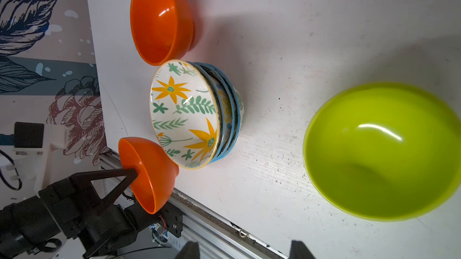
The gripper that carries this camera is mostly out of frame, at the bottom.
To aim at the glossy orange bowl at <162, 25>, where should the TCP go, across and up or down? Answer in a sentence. The gripper is lined up with the glossy orange bowl at <162, 25> once it moves 13.4 centimetres to the left and 12.1 centimetres up.
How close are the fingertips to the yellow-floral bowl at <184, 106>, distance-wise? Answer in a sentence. The distance from the fingertips to the yellow-floral bowl at <184, 106> is 21.6 centimetres.
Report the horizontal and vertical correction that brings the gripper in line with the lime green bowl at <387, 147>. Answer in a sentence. The planar move that aligns the end effector with the lime green bowl at <387, 147> is 14.2 centimetres to the right and 0.7 centimetres up.
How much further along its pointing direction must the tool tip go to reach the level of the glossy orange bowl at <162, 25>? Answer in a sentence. To be level with the glossy orange bowl at <162, 25>, the gripper must still advance 28.4 centimetres.
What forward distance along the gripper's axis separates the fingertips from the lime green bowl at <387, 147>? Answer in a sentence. Along the gripper's pointing direction, the lime green bowl at <387, 147> lies ahead of the fingertips by 10.2 centimetres.
